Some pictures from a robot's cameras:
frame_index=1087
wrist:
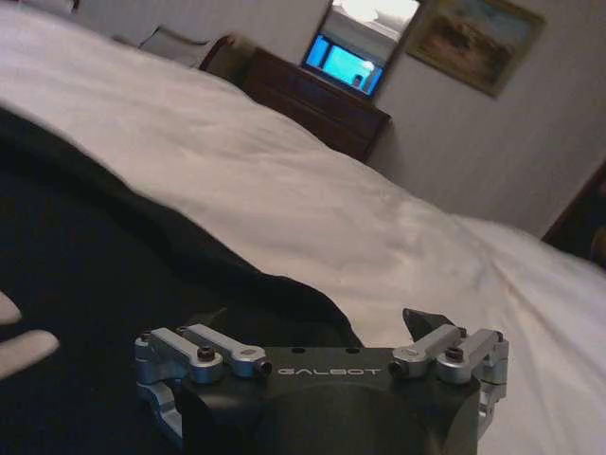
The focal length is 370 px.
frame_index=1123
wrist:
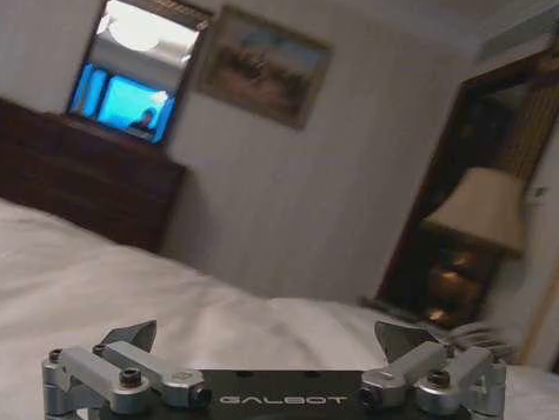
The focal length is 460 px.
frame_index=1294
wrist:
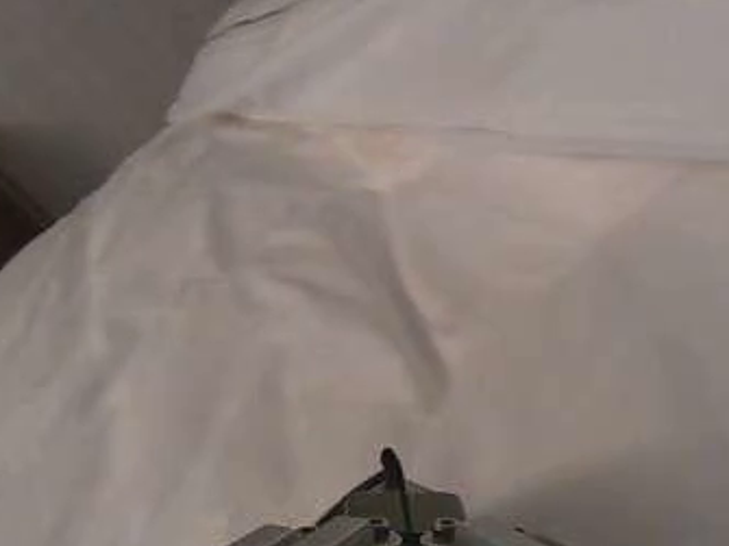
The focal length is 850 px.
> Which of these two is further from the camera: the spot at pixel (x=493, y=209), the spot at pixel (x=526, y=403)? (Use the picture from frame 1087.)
The spot at pixel (x=493, y=209).
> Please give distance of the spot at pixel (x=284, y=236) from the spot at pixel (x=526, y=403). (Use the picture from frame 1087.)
Around 0.26 m.
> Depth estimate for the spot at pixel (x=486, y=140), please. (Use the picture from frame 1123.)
Around 3.16 m.
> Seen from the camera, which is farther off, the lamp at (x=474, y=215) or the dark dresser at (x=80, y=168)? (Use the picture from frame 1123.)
The dark dresser.
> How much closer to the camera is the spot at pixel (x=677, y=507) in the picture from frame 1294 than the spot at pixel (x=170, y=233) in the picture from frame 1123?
2.94 m.
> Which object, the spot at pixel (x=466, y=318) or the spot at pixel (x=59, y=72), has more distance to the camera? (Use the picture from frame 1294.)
The spot at pixel (x=59, y=72).
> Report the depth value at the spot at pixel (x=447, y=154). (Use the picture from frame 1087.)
Around 3.08 m.
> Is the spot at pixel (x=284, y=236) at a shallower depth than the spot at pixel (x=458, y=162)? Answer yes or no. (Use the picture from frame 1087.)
Yes.
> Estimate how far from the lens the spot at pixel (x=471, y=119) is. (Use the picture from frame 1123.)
Around 3.22 m.
